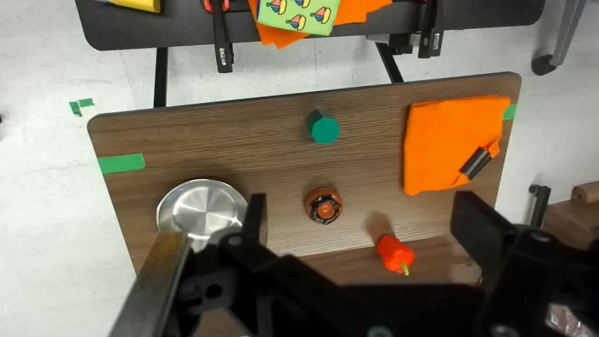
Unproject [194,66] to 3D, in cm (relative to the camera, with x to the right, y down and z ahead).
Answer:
(-33.8, -33.0, 109.9)

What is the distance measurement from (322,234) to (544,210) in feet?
4.865

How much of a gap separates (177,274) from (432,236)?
61.8 centimetres

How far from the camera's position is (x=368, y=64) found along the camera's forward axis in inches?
47.00

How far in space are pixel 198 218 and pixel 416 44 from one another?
0.410m

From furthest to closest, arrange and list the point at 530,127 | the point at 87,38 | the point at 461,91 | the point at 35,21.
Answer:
the point at 530,127 > the point at 35,21 > the point at 461,91 > the point at 87,38

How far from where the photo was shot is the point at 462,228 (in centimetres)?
15.2

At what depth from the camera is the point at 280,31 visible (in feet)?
1.393

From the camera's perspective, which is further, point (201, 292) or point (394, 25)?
point (394, 25)

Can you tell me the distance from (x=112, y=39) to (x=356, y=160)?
14.60 inches

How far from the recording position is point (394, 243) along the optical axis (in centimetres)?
58.8

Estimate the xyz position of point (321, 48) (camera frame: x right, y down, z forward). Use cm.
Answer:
(6.8, -40.3, 114.1)

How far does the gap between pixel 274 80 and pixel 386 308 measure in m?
1.136

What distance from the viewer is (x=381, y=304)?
0.275 ft

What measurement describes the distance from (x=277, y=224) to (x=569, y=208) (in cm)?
165.4

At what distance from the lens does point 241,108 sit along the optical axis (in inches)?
18.85

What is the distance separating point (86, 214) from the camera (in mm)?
1235

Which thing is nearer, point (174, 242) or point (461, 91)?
point (174, 242)

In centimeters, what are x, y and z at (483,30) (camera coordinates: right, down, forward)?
(64.2, -49.2, 121.0)

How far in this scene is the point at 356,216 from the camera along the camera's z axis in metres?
0.589

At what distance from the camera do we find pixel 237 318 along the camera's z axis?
0.363ft

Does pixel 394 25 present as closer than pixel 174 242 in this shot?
No

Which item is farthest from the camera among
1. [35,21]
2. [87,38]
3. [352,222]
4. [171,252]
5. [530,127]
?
[530,127]
